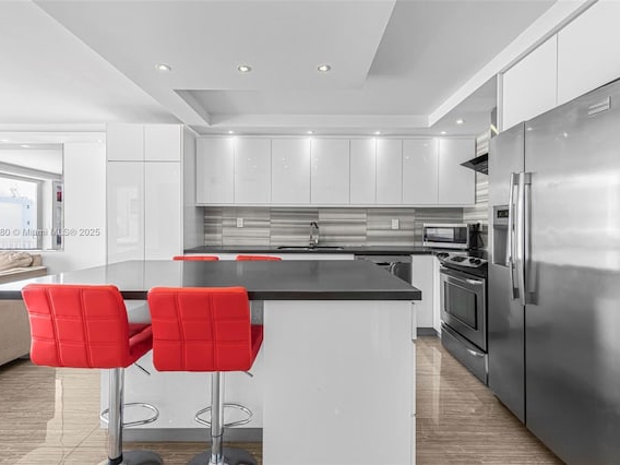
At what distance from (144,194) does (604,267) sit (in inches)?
149

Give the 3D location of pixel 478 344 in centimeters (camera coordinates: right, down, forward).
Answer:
(127, 84, 276)

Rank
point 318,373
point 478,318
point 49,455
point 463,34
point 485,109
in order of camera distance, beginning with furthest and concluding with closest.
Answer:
point 485,109 → point 478,318 → point 463,34 → point 49,455 → point 318,373

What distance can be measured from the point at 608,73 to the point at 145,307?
8.31ft

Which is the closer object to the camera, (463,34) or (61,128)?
(463,34)

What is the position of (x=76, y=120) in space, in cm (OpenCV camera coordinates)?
(-269, -129, 423)

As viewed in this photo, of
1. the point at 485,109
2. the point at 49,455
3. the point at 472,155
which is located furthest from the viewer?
the point at 472,155

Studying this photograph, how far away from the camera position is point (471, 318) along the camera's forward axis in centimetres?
289

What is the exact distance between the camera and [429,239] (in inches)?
173

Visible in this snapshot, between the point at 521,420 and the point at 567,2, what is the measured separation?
90.1 inches

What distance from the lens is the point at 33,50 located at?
254 centimetres

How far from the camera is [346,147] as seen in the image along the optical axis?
436 centimetres

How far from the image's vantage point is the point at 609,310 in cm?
148

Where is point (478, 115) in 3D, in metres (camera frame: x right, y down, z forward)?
(1.64, -1.14, 3.58)

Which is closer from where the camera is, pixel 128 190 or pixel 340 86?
pixel 340 86

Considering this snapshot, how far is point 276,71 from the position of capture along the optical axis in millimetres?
2507

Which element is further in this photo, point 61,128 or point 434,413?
point 61,128

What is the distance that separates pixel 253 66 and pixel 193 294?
1.75 metres

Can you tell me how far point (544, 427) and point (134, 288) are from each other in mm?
2105

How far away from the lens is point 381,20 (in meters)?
1.83

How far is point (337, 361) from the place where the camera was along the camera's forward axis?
1486 millimetres

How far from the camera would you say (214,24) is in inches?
75.3

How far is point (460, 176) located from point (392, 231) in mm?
1050
